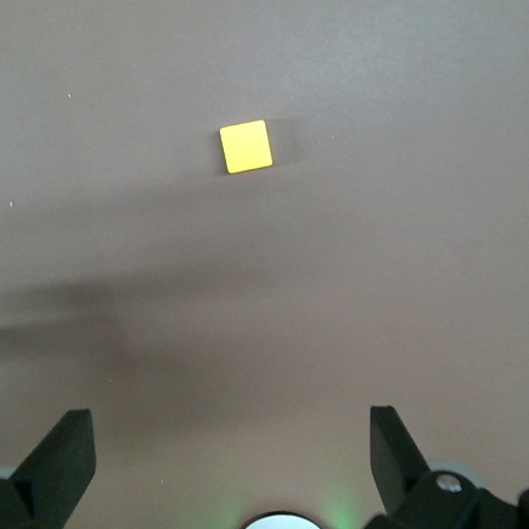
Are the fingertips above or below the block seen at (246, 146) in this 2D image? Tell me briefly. In the 2D image, the fingertips are below the block seen at (246, 146).
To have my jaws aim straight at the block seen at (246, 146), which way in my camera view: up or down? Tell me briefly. Move the hand up.
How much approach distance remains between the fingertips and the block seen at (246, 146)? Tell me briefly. Something like 37.3 centimeters.
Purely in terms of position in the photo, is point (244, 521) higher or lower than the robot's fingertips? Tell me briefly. In the photo, point (244, 521) appears lower than the robot's fingertips.
